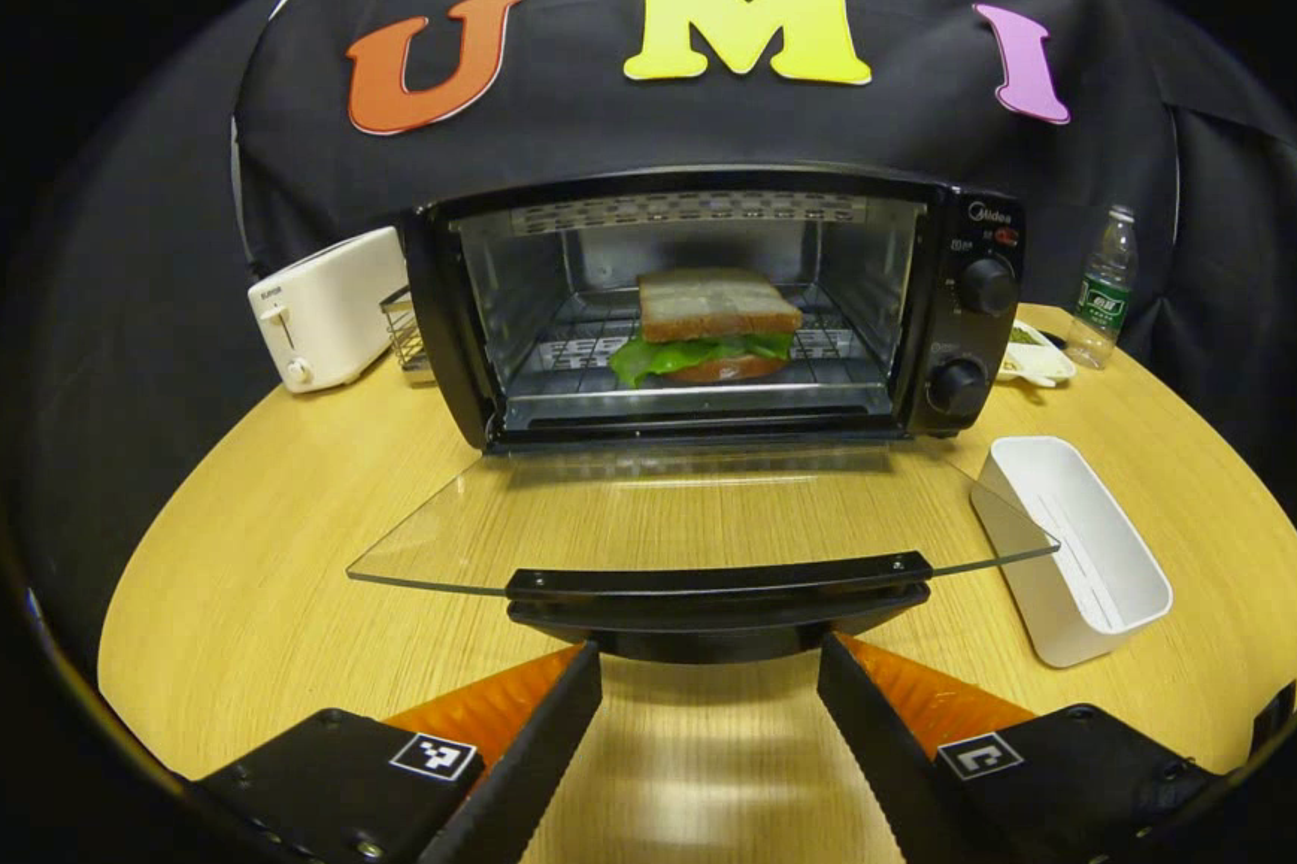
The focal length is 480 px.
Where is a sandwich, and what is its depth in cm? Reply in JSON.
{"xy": [718, 315], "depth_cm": 27.0}
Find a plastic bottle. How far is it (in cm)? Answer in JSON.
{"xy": [1103, 300], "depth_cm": 35.3}
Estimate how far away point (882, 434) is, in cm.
28.4
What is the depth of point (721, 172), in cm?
18.7
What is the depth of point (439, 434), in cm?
33.5
